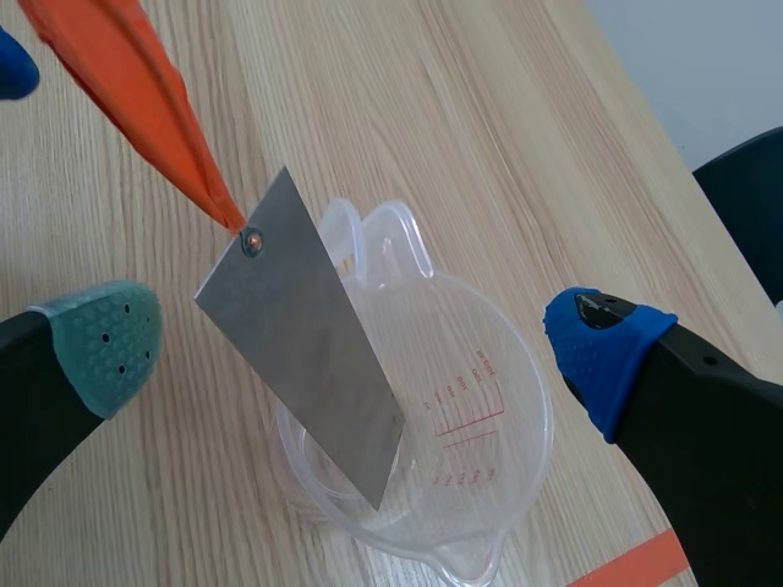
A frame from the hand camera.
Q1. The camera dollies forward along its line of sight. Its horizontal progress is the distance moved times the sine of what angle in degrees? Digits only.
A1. 33

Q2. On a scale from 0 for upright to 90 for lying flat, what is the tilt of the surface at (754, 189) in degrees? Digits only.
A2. 17

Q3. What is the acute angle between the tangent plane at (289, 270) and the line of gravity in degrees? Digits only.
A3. 35

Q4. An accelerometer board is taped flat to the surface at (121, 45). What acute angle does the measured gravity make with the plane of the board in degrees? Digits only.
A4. 34

